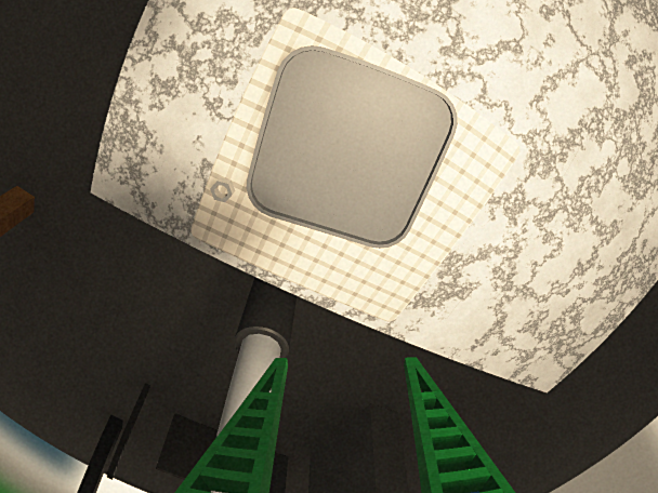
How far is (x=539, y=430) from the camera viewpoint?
6.567 feet

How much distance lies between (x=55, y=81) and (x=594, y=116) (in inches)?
61.34

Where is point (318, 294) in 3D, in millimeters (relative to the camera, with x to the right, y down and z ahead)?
(-15, 70, 497)

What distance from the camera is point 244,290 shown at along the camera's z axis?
4.398 ft

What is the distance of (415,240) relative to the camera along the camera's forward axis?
0.449 m

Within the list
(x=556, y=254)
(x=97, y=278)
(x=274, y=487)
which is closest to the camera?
(x=556, y=254)

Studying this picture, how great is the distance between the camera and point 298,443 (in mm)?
1970

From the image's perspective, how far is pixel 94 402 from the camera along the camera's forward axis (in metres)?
1.927

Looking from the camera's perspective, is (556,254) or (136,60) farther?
(556,254)

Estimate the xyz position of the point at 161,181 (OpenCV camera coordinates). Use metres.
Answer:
(-0.220, -0.085, 0.412)

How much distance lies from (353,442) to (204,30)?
1.879m

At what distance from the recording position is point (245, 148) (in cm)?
39.1

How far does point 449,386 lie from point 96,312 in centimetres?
186.5

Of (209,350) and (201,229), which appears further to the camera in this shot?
(209,350)

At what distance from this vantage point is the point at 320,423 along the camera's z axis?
1.826m

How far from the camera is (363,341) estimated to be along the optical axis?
4.815 ft

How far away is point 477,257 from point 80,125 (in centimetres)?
134.0

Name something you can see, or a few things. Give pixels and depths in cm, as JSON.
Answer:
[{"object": "tray", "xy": [349, 147], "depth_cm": 38.6}, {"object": "nut", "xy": [226, 185], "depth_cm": 40.1}]
